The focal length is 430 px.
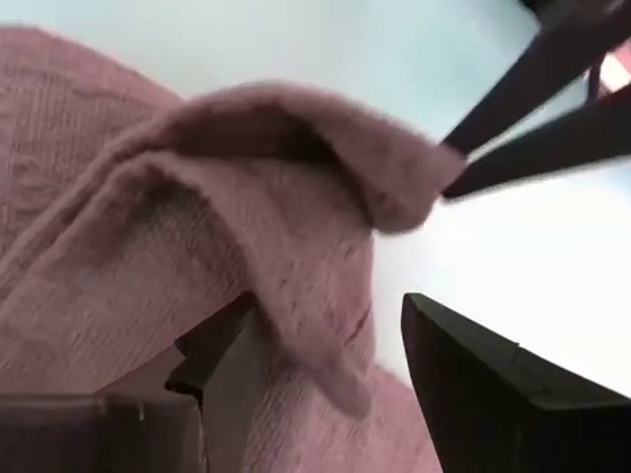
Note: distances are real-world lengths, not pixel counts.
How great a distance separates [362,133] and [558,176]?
1.010 ft

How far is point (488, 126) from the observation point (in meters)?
0.099

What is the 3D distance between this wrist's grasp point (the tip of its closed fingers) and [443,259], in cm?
15.3

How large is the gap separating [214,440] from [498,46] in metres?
0.361

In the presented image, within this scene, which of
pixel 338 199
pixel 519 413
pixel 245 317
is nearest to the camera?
pixel 519 413

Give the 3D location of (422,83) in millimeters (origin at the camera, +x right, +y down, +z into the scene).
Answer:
(70, -101, 286)

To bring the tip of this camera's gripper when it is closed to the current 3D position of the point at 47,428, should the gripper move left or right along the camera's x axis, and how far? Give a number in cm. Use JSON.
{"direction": "left", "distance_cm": 2.6}

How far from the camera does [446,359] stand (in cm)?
8.2

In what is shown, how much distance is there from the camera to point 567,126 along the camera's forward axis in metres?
0.093

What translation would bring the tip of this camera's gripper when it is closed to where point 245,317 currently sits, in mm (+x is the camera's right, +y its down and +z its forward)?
(-19, -3, -23)

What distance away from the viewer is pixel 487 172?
0.103 meters

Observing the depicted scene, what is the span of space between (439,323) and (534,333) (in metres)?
0.222

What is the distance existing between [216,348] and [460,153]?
0.238 ft

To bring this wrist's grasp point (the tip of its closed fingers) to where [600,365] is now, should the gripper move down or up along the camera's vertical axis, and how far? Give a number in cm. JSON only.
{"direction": "down", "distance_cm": 7.1}

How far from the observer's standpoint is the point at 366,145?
0.106m

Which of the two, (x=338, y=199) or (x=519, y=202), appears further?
(x=519, y=202)

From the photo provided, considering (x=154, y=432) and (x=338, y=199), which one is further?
(x=338, y=199)

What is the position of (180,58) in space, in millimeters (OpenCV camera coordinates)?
(-63, -84, 195)

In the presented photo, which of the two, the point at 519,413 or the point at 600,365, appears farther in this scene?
the point at 600,365

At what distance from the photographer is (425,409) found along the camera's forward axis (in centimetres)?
9.2

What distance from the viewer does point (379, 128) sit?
0.338 ft

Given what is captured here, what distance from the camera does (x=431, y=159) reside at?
4.15 inches

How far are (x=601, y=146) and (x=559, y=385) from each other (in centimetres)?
5.4

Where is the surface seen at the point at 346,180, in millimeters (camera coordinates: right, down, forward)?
(9, -16, 126)

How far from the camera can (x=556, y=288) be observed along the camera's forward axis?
302 millimetres

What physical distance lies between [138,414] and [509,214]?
30.0cm

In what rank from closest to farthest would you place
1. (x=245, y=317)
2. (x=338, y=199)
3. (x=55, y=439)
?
1. (x=55, y=439)
2. (x=245, y=317)
3. (x=338, y=199)
